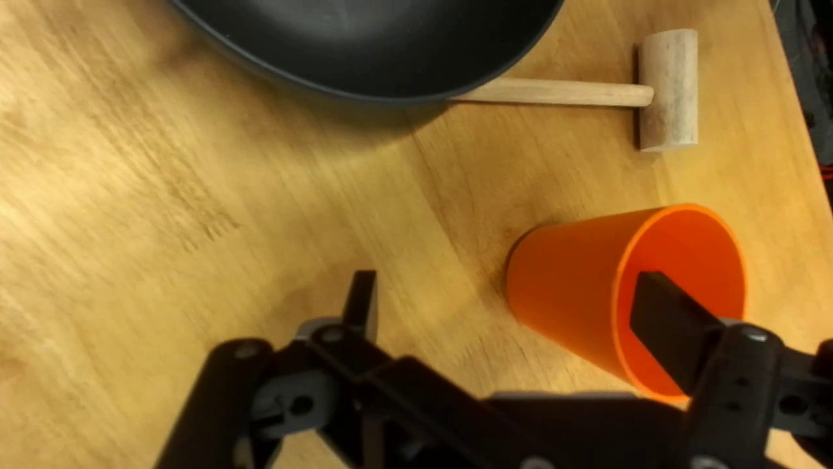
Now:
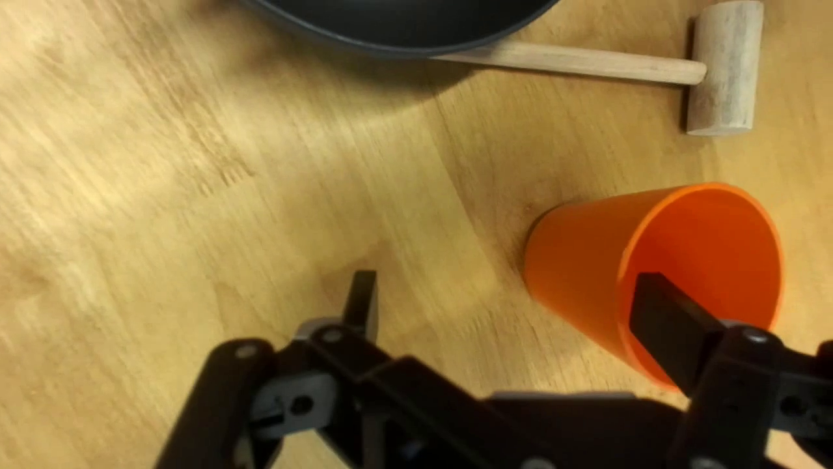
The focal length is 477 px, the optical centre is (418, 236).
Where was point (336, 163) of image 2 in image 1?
[321, 207]
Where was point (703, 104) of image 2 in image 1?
[654, 124]
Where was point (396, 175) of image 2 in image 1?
[381, 213]
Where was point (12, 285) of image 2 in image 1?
out of view
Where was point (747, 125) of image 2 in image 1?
[694, 141]
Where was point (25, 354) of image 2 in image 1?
out of view
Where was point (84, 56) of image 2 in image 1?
[50, 119]
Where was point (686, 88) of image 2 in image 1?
[636, 110]
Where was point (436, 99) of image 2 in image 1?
[413, 136]
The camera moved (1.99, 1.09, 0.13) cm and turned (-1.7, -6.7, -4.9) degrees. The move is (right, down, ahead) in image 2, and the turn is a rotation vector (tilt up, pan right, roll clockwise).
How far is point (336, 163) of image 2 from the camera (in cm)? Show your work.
In image 1: (321, 207)
Lens distortion: small
Without the rotation = (321, 207) rotated by (1.7, 6.7, 4.9) degrees = (381, 188)
Disparity in x = 381 - 336 = 45 px
Pixels from centre = 381 - 418 = -37 px
Depth = (focal length * move right - pixels from centre * move ahead) / disparity = (477 * 1.99 - (-37) * 0.13) / 45 = (949.23 - (-4.81)) / 45 = 954.04 / 45 = 21.2 cm
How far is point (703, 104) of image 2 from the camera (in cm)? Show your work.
In image 1: (654, 124)
Lens distortion: small
Without the rotation = (654, 124) rotated by (1.7, 6.7, 4.9) degrees = (740, 125)
Disparity in x = 740 - 703 = 37 px
Pixels from centre = 740 - 418 = 322 px
Depth = (focal length * move right - pixels from centre * move ahead) / disparity = (477 * 1.99 - 322 * 0.13) / 37 = (949.23 - 41.86) / 37 = 907.37 / 37 = 24.5 cm
